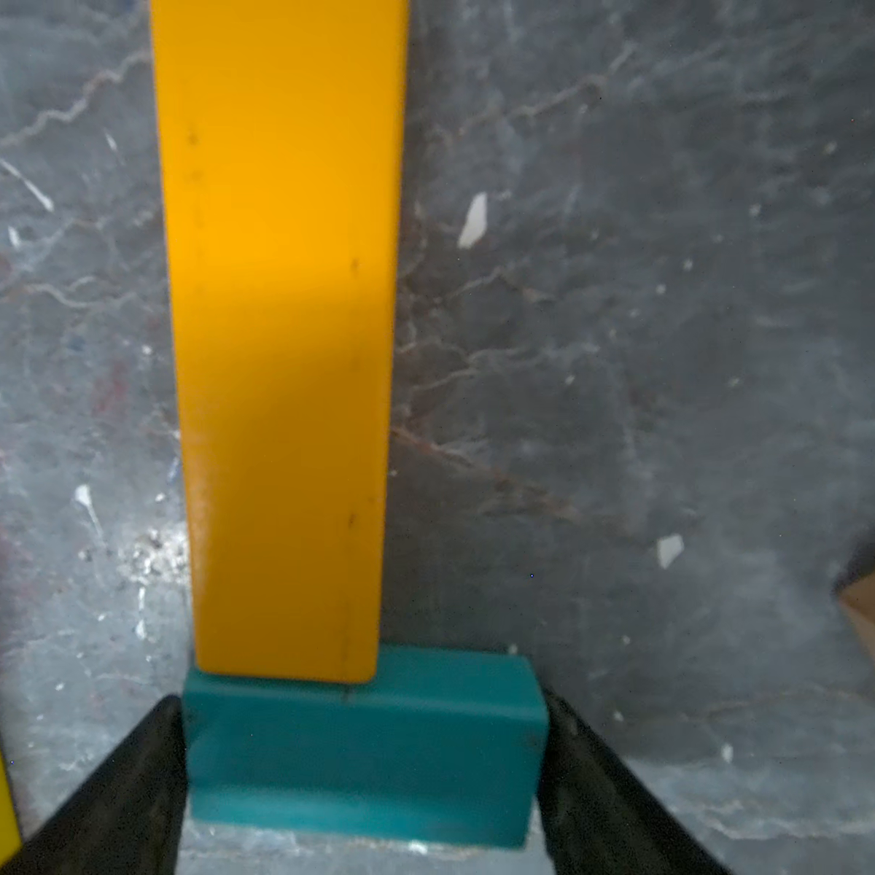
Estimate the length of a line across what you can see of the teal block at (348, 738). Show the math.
Physical size ~ 5.9 cm
Edges: (184, 724), (543, 755)
Apparent size = sqrt((543 - 184)**2 + (755 - 724)**2) = 360 px
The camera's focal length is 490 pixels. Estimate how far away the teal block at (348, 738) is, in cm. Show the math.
Depth = focal length * physical size / apparent size = 490 * 5.9 / 360 = 8.0 cm
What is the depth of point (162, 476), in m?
0.087
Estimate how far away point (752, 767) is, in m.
0.097
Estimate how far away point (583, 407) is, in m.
0.080
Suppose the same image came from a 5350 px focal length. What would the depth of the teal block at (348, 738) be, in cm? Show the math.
Depth = focal length * physical size / apparent size = 5350 * 5.9 / 360 = 87.7 cm
